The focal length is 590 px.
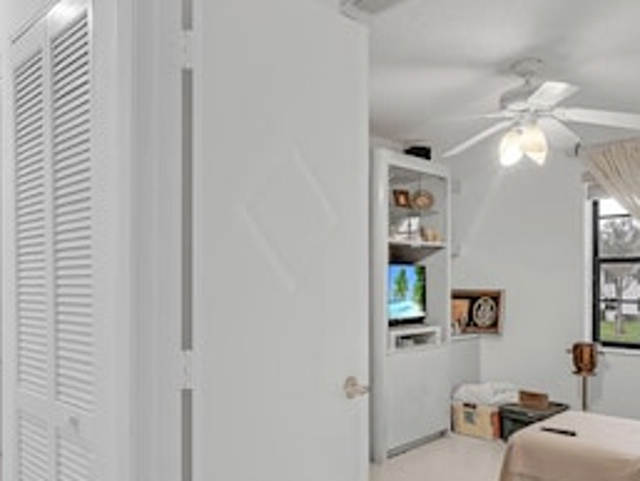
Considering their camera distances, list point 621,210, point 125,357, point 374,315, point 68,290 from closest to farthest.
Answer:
point 125,357 → point 68,290 → point 374,315 → point 621,210

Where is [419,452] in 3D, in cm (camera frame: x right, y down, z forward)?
(72, 160, 433)

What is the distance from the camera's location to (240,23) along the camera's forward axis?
152 centimetres

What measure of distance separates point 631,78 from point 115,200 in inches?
139

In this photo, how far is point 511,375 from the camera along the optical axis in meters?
5.11

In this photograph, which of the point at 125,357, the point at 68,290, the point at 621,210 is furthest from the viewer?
the point at 621,210

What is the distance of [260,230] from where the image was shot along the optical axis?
1.53m

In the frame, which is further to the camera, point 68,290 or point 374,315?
point 374,315

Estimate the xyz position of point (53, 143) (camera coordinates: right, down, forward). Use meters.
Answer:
(-0.81, -0.29, 1.74)

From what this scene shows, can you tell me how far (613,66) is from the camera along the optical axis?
3.59 meters

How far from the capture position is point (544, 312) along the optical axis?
197 inches

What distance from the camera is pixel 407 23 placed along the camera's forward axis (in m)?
3.00

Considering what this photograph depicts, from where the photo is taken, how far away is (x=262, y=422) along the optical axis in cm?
151

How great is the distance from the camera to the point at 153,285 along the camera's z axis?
135 cm

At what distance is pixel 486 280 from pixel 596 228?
0.98 meters

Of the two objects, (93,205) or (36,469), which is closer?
(93,205)

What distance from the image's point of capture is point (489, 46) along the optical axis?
3269mm

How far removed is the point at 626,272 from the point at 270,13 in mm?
4223

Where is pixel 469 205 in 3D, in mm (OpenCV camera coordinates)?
(1328, -287, 5442)

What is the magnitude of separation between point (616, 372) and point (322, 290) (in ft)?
12.5

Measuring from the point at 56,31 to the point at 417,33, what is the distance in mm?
1926

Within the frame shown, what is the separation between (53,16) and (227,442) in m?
1.35

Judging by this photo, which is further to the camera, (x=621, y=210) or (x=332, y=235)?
(x=621, y=210)
